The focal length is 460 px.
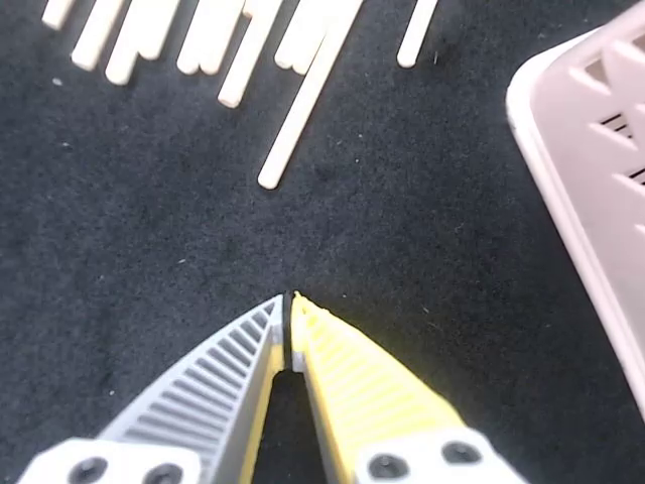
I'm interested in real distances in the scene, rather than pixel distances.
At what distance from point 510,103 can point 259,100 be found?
9.0 centimetres

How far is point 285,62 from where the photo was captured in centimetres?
15.8

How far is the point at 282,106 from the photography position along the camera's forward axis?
0.514 ft

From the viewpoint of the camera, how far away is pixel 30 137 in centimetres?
14.6

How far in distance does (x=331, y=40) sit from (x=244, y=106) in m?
0.038

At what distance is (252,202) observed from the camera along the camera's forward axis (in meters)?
0.153

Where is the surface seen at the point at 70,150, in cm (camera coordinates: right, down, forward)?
(-7.7, -2.7, 14.7)

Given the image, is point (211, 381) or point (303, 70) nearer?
point (211, 381)

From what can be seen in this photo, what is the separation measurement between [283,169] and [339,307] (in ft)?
0.164

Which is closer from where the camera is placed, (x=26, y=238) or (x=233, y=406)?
(x=233, y=406)

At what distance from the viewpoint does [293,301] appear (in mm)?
146

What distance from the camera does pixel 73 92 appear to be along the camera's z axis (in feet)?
0.486

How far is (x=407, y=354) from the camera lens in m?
0.157

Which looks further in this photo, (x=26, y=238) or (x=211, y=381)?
(x=26, y=238)

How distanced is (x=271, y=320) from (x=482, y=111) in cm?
10.6

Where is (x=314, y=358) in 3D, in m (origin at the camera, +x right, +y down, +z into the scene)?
(0.001, 0.029, 0.108)

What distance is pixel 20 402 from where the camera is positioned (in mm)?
142
